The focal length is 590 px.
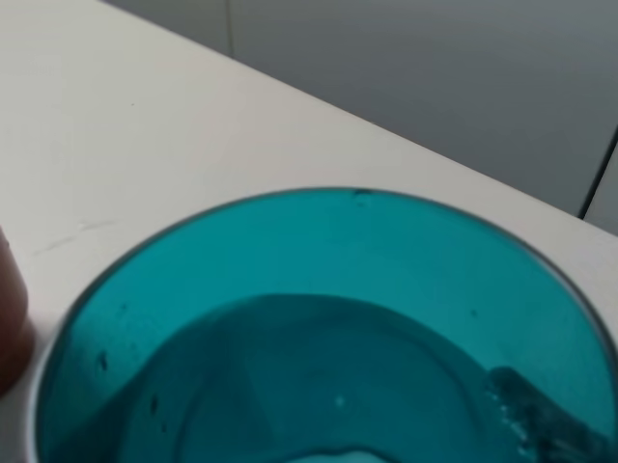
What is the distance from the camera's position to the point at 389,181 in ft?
1.12

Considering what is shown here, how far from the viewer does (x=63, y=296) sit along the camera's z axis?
272 mm
